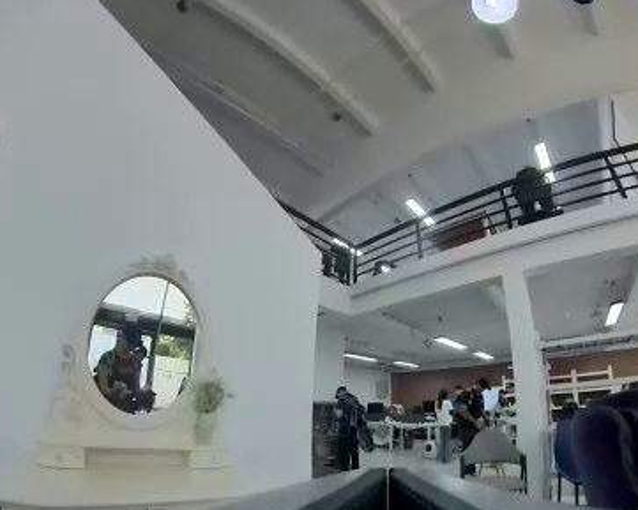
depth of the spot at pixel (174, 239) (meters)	1.277
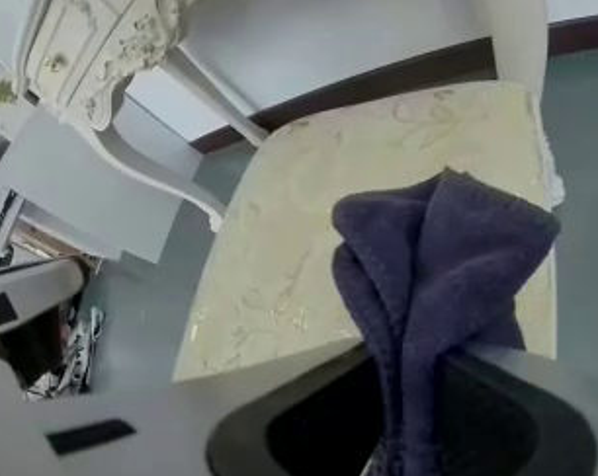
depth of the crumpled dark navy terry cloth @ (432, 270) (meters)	0.093
